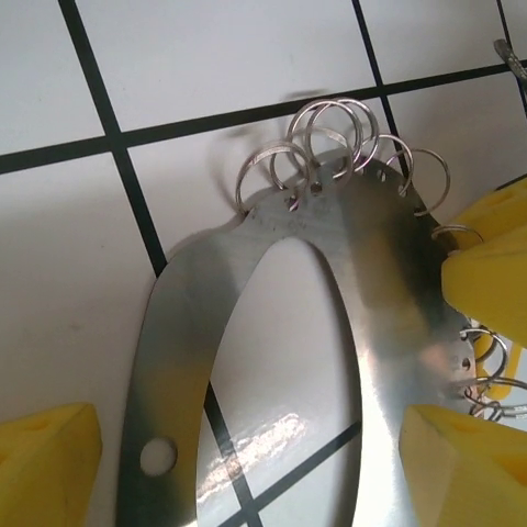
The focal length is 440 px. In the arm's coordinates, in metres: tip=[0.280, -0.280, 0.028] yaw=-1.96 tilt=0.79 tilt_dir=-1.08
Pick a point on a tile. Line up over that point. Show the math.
Tile: at (178, 60)
Going straight down, the gripper lands at: (208, 408)
Error right in the picture: about -0.011 m
Error up in the picture: about 0.090 m
Picture right, in the arm's axes = (cos(yaw), sin(yaw)) = (cos(-1.96), sin(-1.96)) = (-0.379, -0.925)
Picture up, in the arm's axes = (-sin(yaw), cos(yaw)) = (0.925, -0.379)
Move = error right * picture right + error up * picture up = -0.011 * (-0.379, -0.925) + 0.090 * (0.925, -0.379) = (0.087, -0.024) m
Target = tip + move = (0.280, -0.280) + (0.087, -0.024) = (0.367, -0.304) m
Distance to move = sqrt(0.087^2 + (-0.024)^2) = 0.090 m
Lined up before moving (within 0.02 m)? 0.090 >= 0.02, so no
